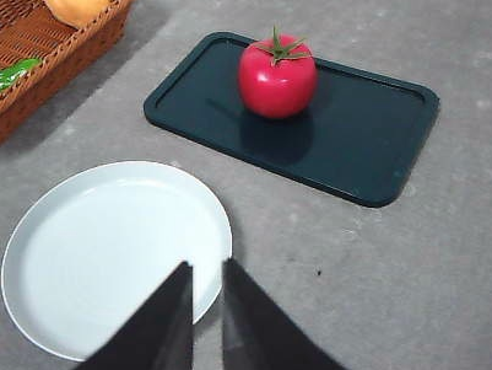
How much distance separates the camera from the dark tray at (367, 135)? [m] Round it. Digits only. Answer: 0.52
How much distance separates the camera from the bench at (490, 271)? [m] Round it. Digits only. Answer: 0.43
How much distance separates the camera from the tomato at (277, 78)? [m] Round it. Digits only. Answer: 0.50
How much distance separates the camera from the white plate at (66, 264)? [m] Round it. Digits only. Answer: 0.46
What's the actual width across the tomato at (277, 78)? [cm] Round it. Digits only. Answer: 7
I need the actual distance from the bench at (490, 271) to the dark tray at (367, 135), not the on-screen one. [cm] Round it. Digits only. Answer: 16
